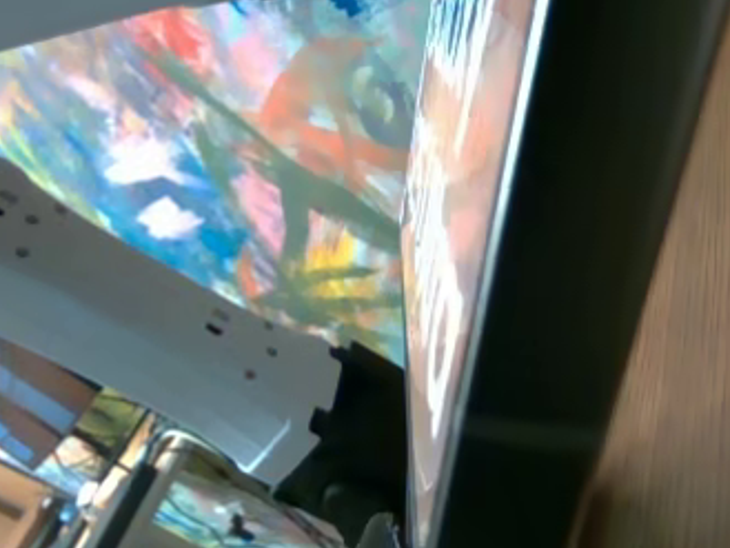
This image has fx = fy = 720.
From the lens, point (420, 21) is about 85cm away.
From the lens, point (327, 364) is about 37cm away.
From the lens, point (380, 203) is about 112cm away.
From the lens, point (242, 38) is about 97cm away.
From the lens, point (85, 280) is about 33cm away.
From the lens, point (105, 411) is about 209cm away.
